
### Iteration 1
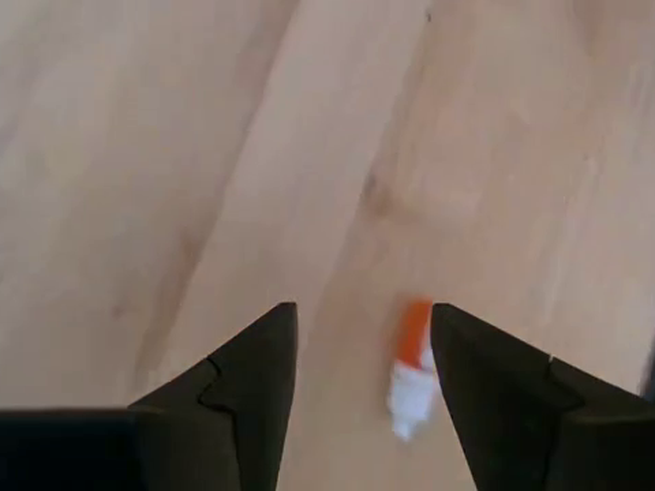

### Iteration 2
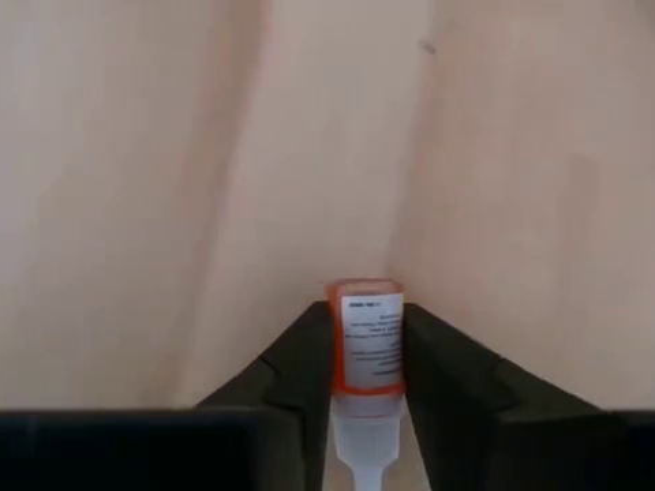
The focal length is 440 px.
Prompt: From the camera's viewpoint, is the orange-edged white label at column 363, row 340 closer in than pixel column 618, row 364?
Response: Yes

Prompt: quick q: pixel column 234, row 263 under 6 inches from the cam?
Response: Yes

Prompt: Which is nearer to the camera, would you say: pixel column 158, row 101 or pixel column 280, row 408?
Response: Pixel column 280, row 408

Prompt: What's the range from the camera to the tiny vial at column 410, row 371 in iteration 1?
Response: About 6.3 inches

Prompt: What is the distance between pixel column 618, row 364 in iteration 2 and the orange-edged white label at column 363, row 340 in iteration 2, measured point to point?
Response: About 3.1 inches

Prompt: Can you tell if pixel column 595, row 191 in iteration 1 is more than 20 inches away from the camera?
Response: No

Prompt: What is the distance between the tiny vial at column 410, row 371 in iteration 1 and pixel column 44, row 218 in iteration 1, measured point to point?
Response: About 5.3 inches

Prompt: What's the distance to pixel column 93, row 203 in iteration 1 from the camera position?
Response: About 5.6 inches

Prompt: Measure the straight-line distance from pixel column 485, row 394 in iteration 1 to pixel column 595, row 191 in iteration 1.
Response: About 6.1 inches

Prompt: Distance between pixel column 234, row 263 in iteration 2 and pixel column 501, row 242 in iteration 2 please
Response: About 2.9 inches

